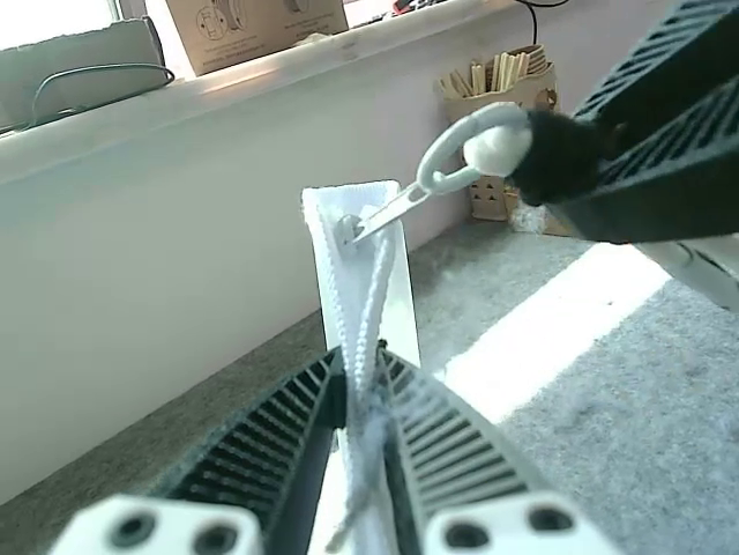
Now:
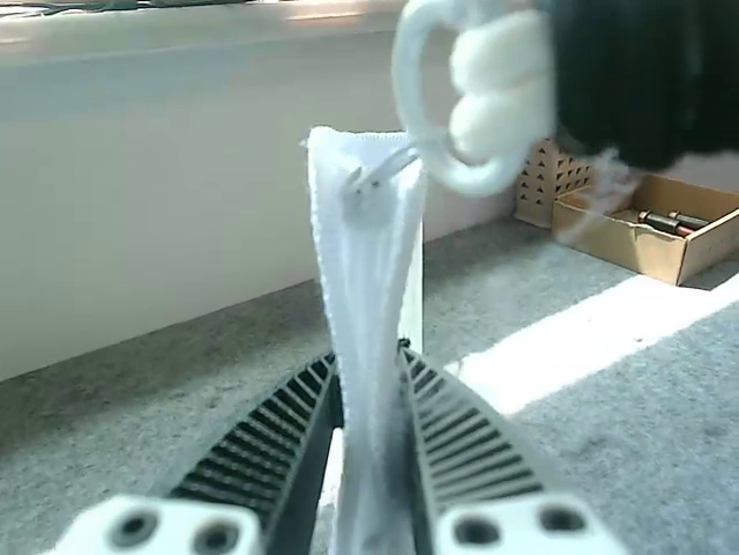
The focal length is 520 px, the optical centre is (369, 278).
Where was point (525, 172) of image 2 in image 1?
hidden
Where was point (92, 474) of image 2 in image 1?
out of view
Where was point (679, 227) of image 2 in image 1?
hidden
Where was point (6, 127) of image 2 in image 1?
out of view
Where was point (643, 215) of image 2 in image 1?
hidden
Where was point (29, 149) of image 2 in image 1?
out of view
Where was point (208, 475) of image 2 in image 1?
on the gripper
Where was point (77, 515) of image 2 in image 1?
out of view
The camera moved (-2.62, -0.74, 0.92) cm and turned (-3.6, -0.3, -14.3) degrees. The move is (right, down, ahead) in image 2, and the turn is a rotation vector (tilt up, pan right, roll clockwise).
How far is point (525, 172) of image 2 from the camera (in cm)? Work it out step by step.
Match in image 1: hidden, so can't triangulate
Depth by eye ≈ 64.8 cm
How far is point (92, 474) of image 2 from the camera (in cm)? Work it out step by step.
Match in image 1: out of view, so can't triangulate
Depth by eye ≈ 34.0 cm
